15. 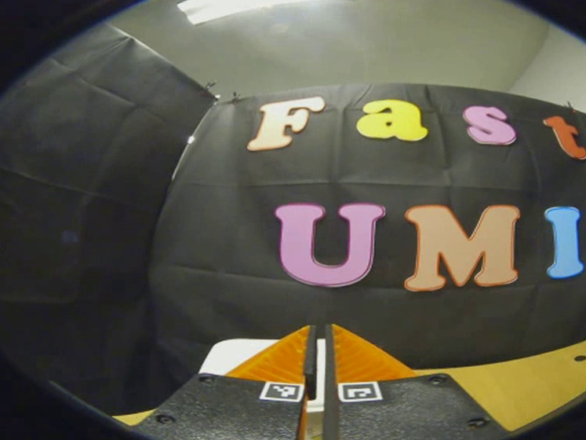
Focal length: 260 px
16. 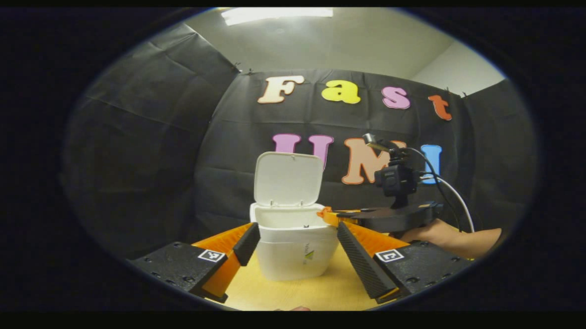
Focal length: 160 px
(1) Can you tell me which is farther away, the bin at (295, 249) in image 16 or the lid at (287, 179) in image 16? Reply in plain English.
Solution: The lid is deeper.
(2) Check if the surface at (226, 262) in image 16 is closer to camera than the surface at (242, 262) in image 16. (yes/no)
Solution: Yes.
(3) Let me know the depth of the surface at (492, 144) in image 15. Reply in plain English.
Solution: Its depth is about 59.3 centimeters.
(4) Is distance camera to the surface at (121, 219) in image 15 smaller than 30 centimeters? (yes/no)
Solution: No.
